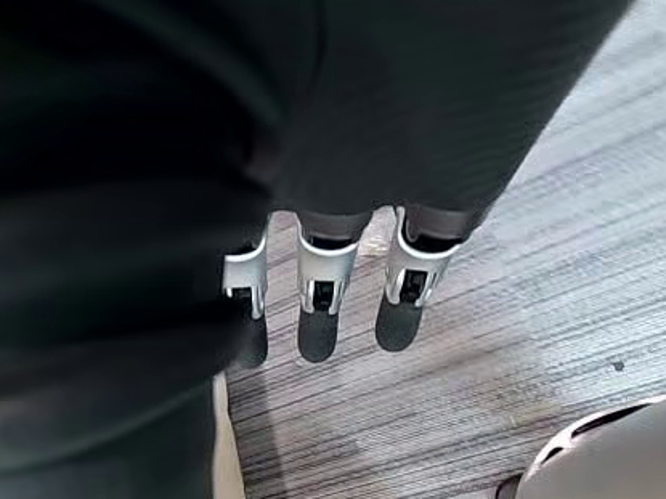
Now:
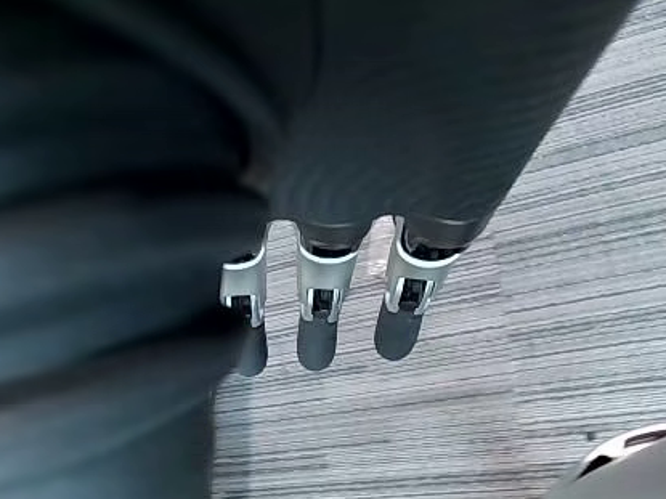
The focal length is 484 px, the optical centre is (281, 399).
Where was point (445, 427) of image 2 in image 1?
[470, 388]
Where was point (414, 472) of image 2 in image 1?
[448, 439]
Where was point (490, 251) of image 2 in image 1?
hidden
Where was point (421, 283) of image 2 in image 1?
on the gripper
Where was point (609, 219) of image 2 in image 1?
[589, 152]
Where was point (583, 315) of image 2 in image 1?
[583, 249]
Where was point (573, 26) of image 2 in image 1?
on the gripper
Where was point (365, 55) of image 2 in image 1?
on the gripper
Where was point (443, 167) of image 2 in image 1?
on the gripper
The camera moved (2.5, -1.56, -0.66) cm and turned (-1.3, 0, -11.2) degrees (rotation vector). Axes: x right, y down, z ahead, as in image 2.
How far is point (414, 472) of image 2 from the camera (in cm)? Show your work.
Match in image 1: (448, 439)
Lens distortion: small
Corrected for the turn = (448, 439) rotated by (1.3, 0, 11.2) degrees = (438, 460)
Parallax in x = 438 - 414 = 24 px
Pixels from centre = 438 - 281 = 157 px
Depth = (focal length · move right - pixels from centre · move ahead) / parallax = (484 · 2.5 - 157 · (-0.66)) / 24 = (1210 - (-103.62)) / 24 = 1313.62 / 24 = 54.7 cm
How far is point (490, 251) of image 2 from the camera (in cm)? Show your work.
Match in image 1: hidden, so can't triangulate
Depth by eye ≈ 57.7 cm
